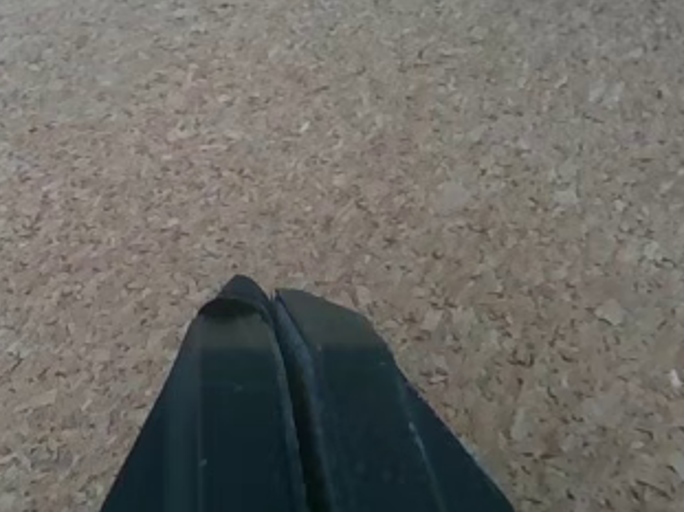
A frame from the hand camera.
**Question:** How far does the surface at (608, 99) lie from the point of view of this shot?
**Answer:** 5.9 inches.

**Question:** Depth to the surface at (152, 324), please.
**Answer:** 4.6 inches.

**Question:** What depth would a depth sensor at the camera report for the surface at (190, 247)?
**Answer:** 5.0 inches.

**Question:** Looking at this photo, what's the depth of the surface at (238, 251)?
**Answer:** 5.0 inches.

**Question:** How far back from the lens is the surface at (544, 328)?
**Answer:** 4.6 inches.

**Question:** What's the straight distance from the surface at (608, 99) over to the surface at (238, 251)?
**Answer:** 2.6 inches.

